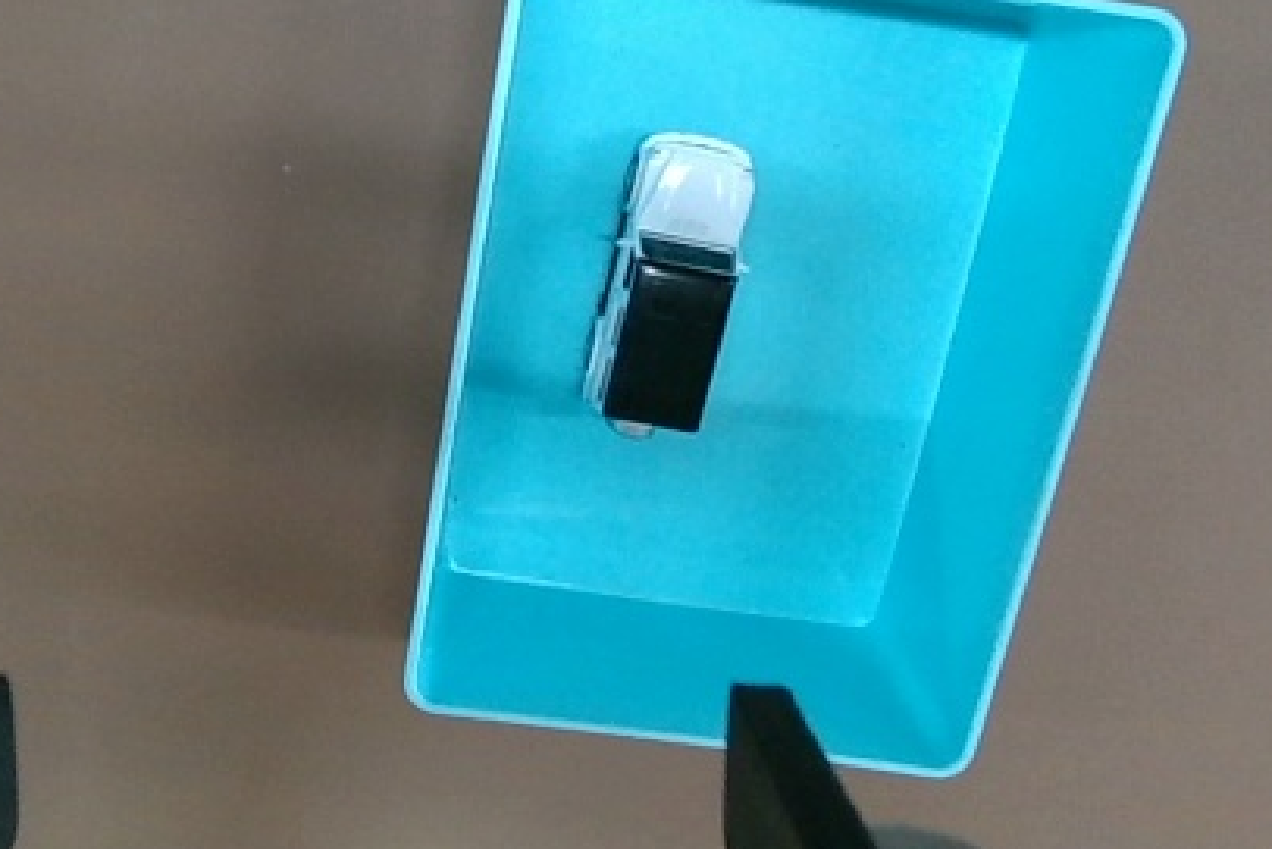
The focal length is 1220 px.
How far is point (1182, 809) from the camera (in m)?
0.62
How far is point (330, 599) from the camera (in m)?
0.60
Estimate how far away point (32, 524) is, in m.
0.59
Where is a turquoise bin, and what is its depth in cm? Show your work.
Location: (944, 130)
Edge pixels: (463, 307), (1079, 403)
Apparent size = sqrt((1079 - 463)^2 + (403 - 307)^2) = 623 px
Actual size: about 25.7 cm
Depth = focal length * actual size / apparent size = 1220 * 25.7 / 623 = 50.3 cm
